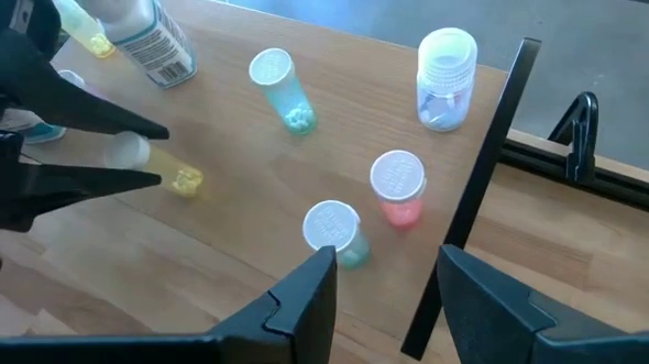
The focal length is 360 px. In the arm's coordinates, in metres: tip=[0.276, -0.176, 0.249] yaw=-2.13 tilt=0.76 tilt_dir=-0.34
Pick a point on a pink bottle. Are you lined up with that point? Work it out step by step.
Pink bottle: pixel (398, 188)
Going straight down, the gripper lands at: (413, 299)
Gap right in the image ≈ -0.001 m
Gap up in the image ≈ 0.045 m
Image right, in the arm's axes = (cos(yaw), sin(yaw)) = (cos(-2.13), sin(-2.13)) = (-0.531, -0.848)
Image up, in the arm's axes = (-sin(yaw), cos(yaw)) = (0.848, -0.531)
Move = gap right × image right + gap up × image up = -0.001 × (-0.531, -0.848) + 0.045 × (0.848, -0.531) = (0.039, -0.023) m
New position = tip + move = (0.276, -0.176) + (0.039, -0.023) = (0.315, -0.199) m
Length of the move = √(0.039² + (-0.023)²) = 0.045 m
Lined up (within 0.02 m)? 0.045 ≥ 0.02, so no
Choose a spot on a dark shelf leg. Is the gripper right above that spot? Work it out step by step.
Dark shelf leg: pixel (462, 209)
Going straight down, the gripper lands at: (413, 299)
Gap right in the image ≈ 0.031 m
Gap up in the image ≈ 0.043 m
Image right, in the arm's axes = (cos(yaw), sin(yaw)) = (cos(-2.13), sin(-2.13)) = (-0.531, -0.848)
Image up, in the arm's axes = (-sin(yaw), cos(yaw)) = (0.848, -0.531)
Move = gap right × image right + gap up × image up = 0.031 × (-0.531, -0.848) + 0.043 × (0.848, -0.531) = (0.020, -0.049) m
New position = tip + move = (0.276, -0.176) + (0.020, -0.049) = (0.296, -0.225) m
Length of the move = √(0.020² + (-0.049)²) = 0.053 m
Lined up (within 0.02 m)? 0.053 ≥ 0.02, so no
